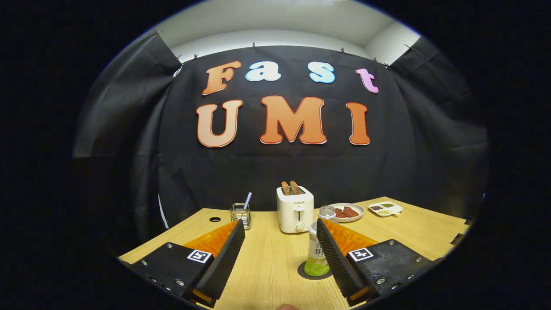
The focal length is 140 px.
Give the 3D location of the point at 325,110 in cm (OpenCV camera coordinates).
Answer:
(27.4, -29.1, 73.7)

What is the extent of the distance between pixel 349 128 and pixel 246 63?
0.866 meters

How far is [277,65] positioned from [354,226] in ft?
3.669

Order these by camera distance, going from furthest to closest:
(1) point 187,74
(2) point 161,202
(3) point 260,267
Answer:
(1) point 187,74, (2) point 161,202, (3) point 260,267

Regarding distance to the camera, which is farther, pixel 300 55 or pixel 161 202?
pixel 300 55

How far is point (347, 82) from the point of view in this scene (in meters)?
0.783

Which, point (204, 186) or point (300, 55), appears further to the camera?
point (300, 55)

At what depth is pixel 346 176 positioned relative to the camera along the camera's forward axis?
2.329 ft

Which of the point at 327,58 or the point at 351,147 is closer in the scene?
the point at 351,147

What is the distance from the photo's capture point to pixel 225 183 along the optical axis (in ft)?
2.344

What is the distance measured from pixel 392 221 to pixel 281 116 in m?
0.769

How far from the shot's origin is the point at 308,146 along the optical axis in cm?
71.0

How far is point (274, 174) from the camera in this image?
0.704 meters

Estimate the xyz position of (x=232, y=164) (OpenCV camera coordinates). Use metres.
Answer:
(-0.218, 0.055, 0.713)

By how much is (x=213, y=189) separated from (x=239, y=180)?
0.167 metres

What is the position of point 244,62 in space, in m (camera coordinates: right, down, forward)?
(-0.233, -0.776, 0.820)

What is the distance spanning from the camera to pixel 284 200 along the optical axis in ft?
1.437

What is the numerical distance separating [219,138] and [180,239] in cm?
58.3

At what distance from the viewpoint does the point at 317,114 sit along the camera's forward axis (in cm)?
72.8

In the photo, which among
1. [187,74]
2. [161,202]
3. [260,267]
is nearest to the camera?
[260,267]

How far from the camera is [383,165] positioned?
2.392ft

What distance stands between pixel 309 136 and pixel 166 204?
3.264 feet

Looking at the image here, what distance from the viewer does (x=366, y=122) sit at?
0.748 metres
